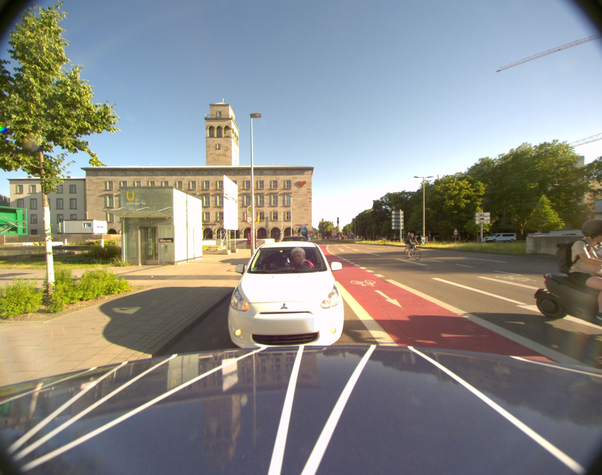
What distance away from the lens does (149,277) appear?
329 inches

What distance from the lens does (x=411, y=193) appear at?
7189 cm

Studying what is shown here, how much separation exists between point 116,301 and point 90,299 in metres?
0.62

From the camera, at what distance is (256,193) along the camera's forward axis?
55.7 meters

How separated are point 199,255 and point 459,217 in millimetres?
57639

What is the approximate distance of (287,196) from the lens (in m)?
56.2

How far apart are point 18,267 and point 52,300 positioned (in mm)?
10878

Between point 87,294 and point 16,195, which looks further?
point 16,195

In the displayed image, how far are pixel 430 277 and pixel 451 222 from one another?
5419 cm

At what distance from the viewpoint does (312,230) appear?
56188mm

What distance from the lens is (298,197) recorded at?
55995 mm

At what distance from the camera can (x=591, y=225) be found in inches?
1691

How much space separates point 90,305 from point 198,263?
8304 mm

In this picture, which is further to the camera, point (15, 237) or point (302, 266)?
point (15, 237)

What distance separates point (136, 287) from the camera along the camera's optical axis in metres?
6.90

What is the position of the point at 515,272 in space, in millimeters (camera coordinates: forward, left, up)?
(8385, -8464, -1308)

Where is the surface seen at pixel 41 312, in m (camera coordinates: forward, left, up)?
(4.40, 5.43, -1.50)

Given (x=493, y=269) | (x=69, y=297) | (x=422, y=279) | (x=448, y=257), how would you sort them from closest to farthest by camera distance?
(x=69, y=297) < (x=422, y=279) < (x=493, y=269) < (x=448, y=257)

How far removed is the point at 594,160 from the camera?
51774mm

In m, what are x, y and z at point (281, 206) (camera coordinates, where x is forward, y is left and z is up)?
(55.93, 5.58, 8.79)

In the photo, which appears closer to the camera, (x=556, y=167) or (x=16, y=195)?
(x=556, y=167)

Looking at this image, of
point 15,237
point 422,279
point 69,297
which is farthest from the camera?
point 15,237

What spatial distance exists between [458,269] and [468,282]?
2735 mm
